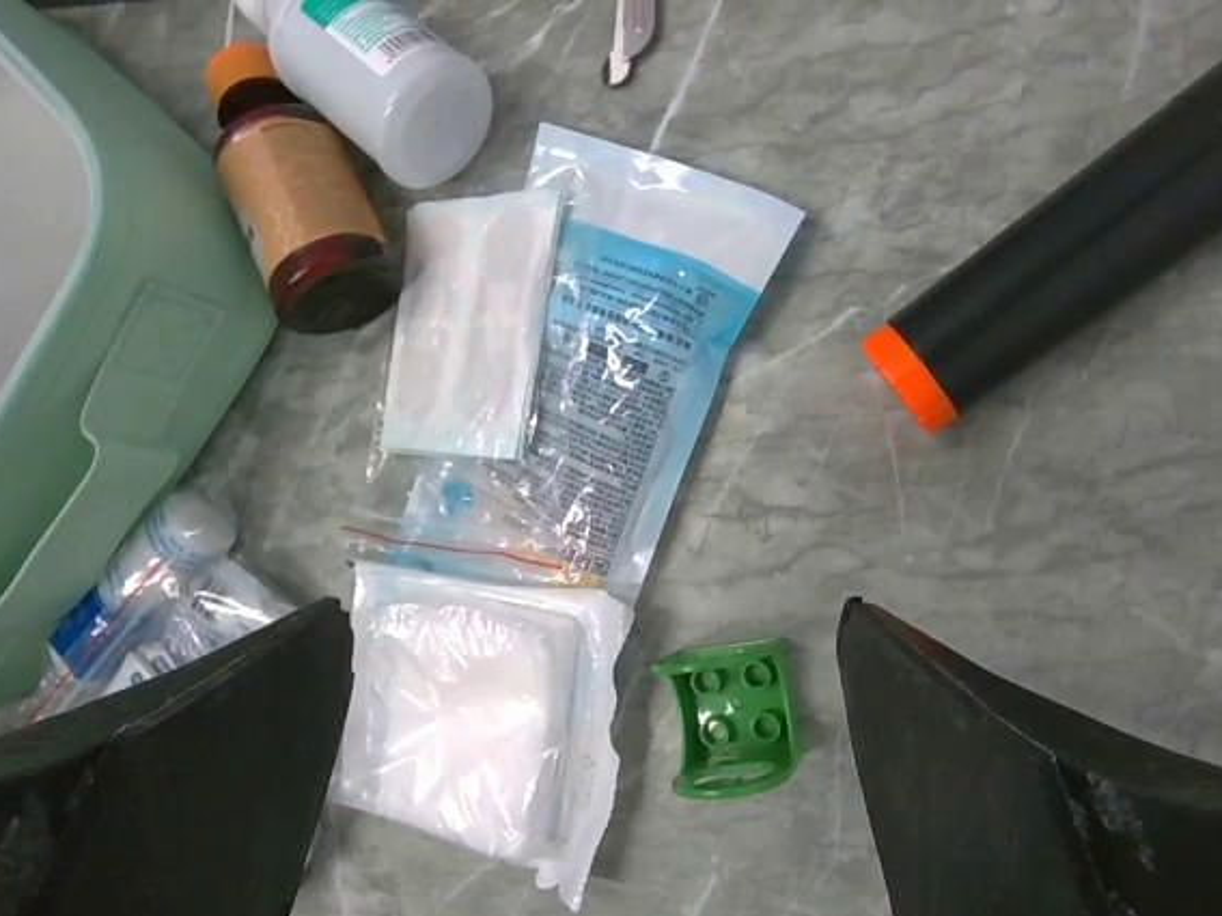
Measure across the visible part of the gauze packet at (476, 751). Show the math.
Physical size ≈ 8.9 cm
Opposite edges: (465, 846), (496, 585)
Size in the image = √((496 − 465)² + (846 − 585)²) = 263 px
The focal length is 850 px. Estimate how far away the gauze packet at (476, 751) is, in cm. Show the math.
Depth = focal length × physical size ÷ size in the image = 850 × 8.9 ÷ 263 = 28.8 cm
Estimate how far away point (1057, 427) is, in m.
0.23
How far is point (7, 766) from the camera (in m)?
0.08
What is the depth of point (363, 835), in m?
0.31
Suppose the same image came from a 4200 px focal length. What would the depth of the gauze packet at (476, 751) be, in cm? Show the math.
Depth = focal length × physical size ÷ size in the image = 4200 × 8.9 ÷ 263 = 142.1 cm
